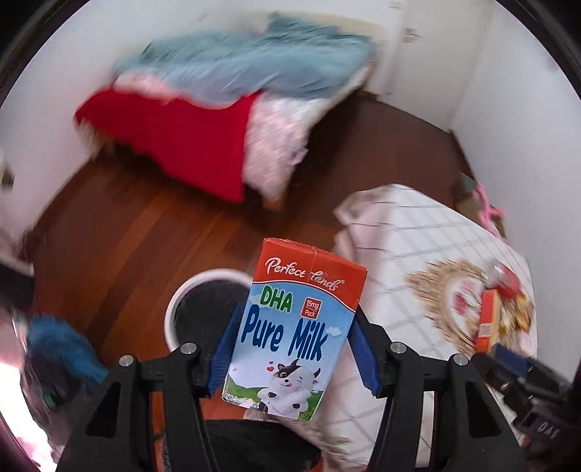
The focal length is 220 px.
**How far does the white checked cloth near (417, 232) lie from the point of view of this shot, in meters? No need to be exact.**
0.40

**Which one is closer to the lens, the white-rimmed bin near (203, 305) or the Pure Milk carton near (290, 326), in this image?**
Pure Milk carton

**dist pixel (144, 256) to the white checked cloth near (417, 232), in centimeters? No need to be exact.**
93

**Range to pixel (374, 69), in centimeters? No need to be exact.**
171

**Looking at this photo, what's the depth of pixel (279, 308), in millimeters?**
92

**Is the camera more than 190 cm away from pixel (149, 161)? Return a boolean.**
False

